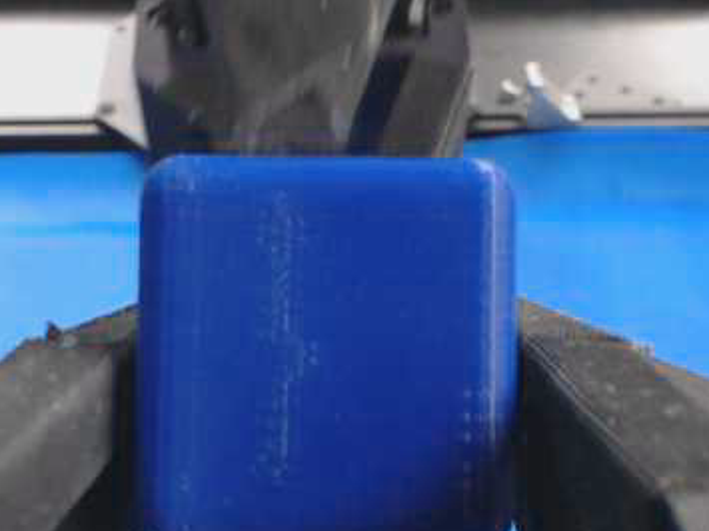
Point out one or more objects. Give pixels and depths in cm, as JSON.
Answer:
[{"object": "blue block", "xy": [328, 356], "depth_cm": 13.8}]

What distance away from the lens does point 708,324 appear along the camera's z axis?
0.585 metres

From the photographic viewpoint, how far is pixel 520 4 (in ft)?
2.578

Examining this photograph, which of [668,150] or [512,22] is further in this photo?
[512,22]

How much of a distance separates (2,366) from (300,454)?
0.033 meters

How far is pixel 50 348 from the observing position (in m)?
0.135

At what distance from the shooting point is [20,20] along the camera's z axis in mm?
769

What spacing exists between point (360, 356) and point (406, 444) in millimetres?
11

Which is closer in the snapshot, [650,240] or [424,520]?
[424,520]

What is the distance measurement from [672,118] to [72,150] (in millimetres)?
315

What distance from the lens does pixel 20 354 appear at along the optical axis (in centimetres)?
13.3

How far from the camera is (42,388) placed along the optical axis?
0.392 ft

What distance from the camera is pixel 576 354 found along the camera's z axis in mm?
133

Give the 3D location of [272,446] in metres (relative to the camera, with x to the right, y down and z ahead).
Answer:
(-0.009, 0.020, 0.137)

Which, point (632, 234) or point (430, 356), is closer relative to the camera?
point (430, 356)

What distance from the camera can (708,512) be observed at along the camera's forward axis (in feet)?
0.300

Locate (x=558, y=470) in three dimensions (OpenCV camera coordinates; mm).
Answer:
(20, 20, 127)

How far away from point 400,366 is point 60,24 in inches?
26.49
